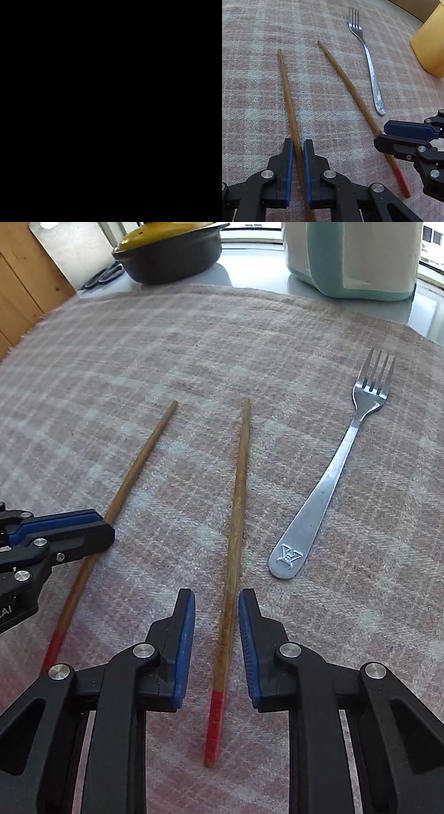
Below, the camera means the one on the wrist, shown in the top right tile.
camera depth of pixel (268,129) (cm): 12
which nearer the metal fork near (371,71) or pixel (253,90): pixel (253,90)
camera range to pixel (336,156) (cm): 14
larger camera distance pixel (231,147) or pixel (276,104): pixel (276,104)
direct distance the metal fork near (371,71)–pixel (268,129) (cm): 15
